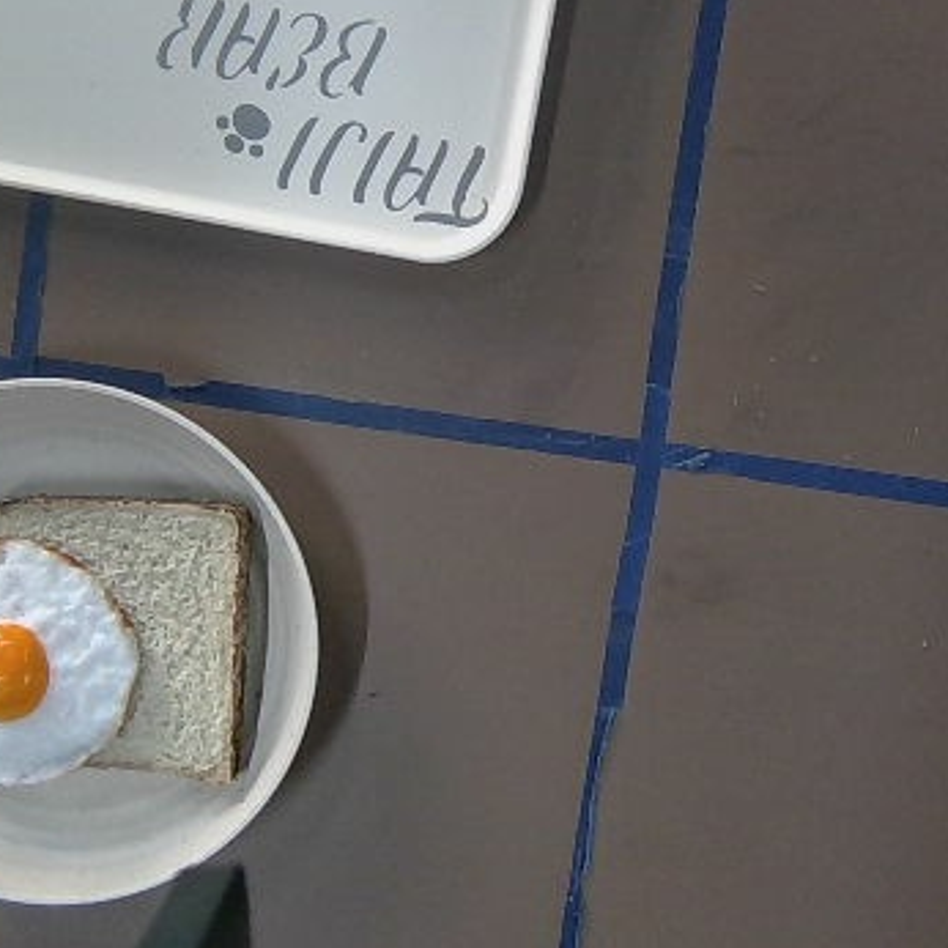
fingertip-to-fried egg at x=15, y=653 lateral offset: 20cm left.
